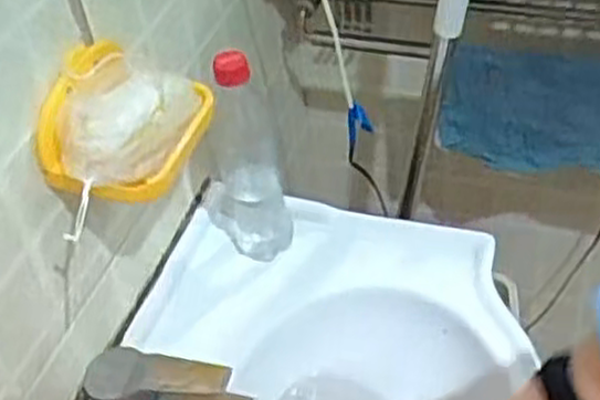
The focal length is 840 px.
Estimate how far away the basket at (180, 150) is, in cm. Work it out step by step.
Opposite edges: (45, 96), (186, 162)
True span ≈ 12.4 cm
Span in pixels = √((186 − 45)² + (162 − 96)²) = 156 px
Distance = focal length × true span ÷ span in pixels = 840 × 12.4 ÷ 156 = 66.8 cm
